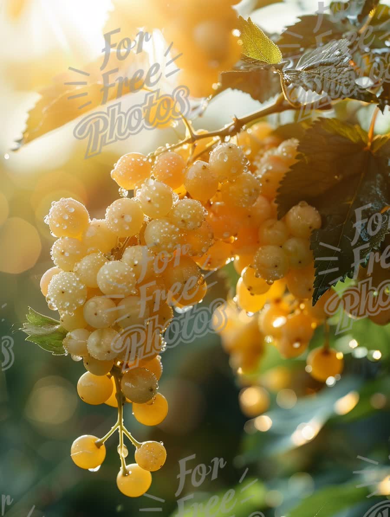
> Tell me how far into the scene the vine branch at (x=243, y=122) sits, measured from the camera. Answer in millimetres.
262 millimetres.
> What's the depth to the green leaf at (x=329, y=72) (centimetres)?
23.3 centimetres.
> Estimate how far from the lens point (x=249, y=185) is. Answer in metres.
0.252 metres.
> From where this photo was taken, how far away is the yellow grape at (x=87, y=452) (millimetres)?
248 millimetres.
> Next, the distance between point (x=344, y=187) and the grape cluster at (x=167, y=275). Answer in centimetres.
7.2 centimetres.
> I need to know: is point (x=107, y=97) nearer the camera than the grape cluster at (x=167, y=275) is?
No.
